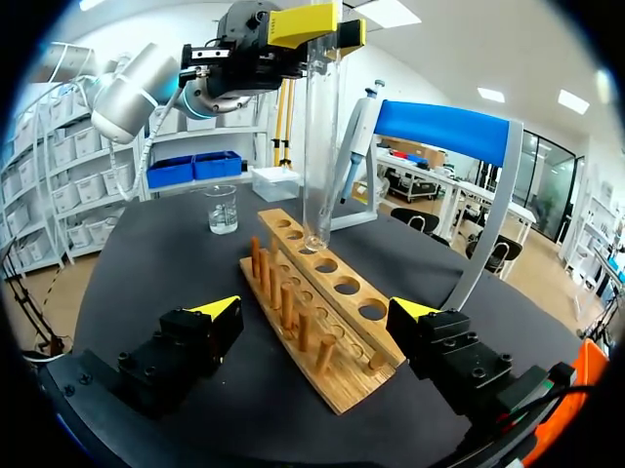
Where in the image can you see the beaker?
(222, 207)

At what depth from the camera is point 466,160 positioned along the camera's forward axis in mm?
4339

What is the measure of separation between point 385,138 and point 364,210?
10.264 feet

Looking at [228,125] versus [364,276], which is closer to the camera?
[364,276]

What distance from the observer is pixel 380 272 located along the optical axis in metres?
0.311

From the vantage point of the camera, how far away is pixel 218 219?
1.168 feet

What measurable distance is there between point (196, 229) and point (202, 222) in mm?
32

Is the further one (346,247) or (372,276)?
(346,247)

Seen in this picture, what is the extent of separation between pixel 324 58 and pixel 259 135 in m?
2.221

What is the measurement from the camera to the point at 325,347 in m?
0.126

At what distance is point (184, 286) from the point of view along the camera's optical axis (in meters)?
0.239

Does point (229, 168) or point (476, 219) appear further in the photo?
point (476, 219)

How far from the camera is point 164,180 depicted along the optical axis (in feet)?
4.244

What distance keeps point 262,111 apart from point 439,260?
7.001 ft

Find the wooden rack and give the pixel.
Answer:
(331,302)

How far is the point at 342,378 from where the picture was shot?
0.476 ft

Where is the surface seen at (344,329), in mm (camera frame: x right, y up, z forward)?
(29, -107, 197)

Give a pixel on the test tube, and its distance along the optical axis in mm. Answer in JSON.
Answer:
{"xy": [321, 136], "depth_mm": 121}

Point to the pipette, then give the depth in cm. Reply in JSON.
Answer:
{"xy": [355, 136], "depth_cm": 30.7}

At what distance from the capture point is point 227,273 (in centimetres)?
27.8

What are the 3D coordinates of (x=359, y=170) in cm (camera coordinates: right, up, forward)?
(69.7, 93.1, 320.0)
